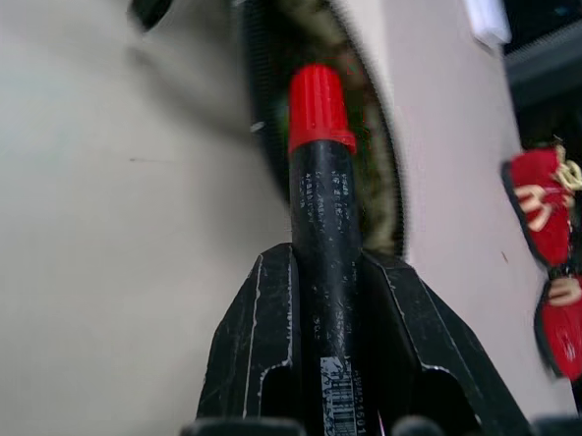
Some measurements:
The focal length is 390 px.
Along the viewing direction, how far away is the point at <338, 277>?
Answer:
I'd estimate 8.0 centimetres.
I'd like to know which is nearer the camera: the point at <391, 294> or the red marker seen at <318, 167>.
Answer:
Closer: the point at <391, 294>
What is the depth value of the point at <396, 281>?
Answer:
Close to 7.2 centimetres.
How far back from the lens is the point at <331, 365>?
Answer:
Somewhere near 7.1 centimetres.
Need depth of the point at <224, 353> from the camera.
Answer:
It's roughly 6.1 centimetres from the lens.
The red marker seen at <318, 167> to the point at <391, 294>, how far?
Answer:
Looks like 3.9 centimetres.
